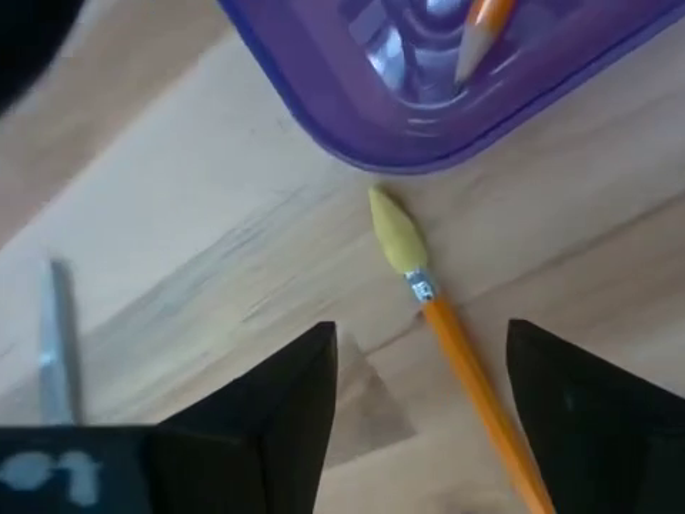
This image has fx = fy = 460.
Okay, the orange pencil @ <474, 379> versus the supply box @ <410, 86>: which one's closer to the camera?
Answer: The supply box
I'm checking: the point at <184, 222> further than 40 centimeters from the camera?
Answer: No
